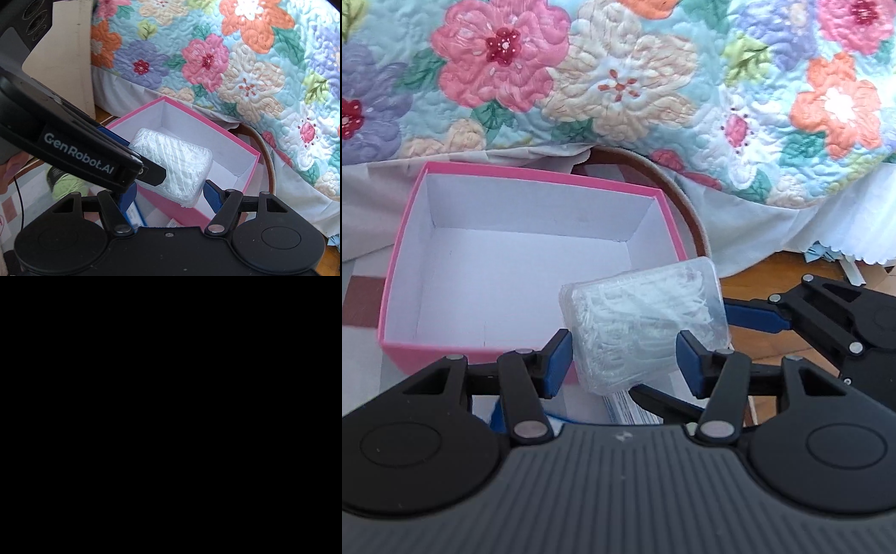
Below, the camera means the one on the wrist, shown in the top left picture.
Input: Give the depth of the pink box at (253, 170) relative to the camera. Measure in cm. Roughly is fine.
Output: about 29 cm
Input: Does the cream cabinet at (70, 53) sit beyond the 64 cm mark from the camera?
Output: no
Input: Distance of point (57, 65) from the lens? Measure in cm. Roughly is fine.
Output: about 27 cm
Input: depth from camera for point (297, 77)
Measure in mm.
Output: about 200 mm
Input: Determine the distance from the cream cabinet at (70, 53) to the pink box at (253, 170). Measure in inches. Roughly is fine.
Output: about 20 in
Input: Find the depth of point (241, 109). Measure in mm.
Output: about 326 mm
